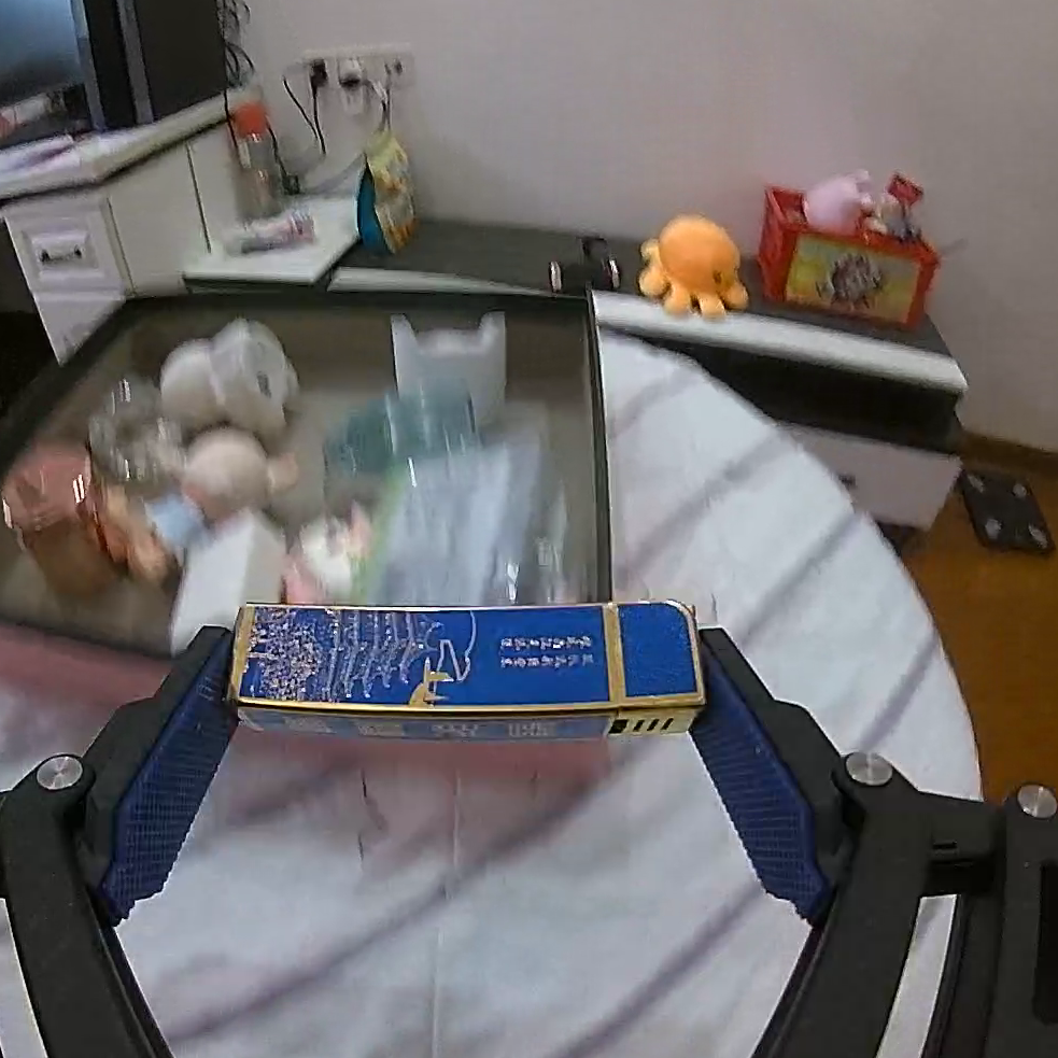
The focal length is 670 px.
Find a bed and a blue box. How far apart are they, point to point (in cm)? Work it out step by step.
Bed: pixel (471, 891), depth ~ 17.5 cm
Blue box: pixel (471, 671), depth ~ 10.2 cm
Gap in the image plane ~ 9.9 cm
Depth gap = 17.5 - 10.2 = 7.3 cm
Straight-line distance = sqrt(gap in the image plane**2 + depth gap**2) = sqrt(9.9**2 + 7.3**2) = 12.3 cm
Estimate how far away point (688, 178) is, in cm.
119.4
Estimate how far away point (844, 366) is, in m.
0.951
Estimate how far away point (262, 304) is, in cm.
36.4
